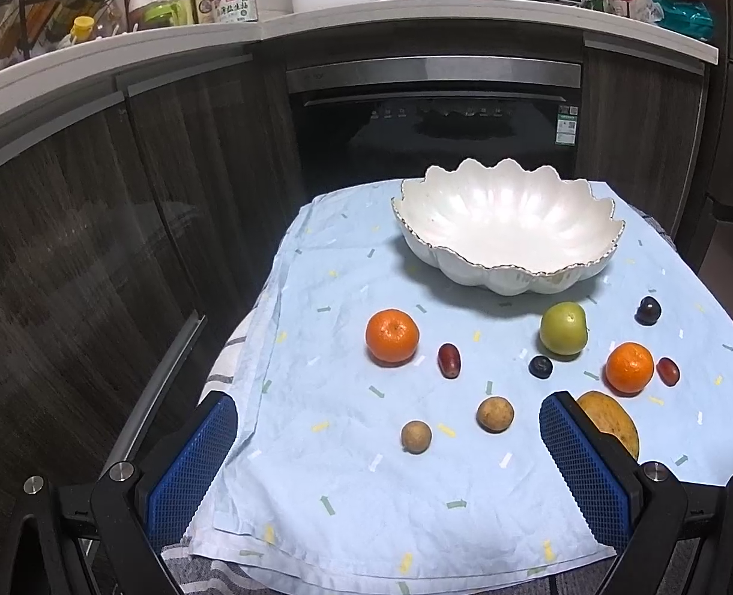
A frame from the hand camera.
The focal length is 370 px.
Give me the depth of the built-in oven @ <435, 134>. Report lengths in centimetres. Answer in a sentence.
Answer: The built-in oven @ <435, 134> sits 66.6 centimetres from the camera.
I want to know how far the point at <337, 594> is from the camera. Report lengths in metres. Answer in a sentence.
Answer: Measured from the camera, the point at <337, 594> is 0.171 metres away.
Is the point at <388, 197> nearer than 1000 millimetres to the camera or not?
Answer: Yes.
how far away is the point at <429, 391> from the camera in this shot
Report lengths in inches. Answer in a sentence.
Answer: Seen from the camera, the point at <429, 391> lies at a depth of 11.7 inches.
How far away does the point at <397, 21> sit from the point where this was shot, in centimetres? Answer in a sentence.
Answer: The distance from the camera to the point at <397, 21> is 52.3 centimetres.
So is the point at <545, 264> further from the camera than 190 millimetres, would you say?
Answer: Yes.
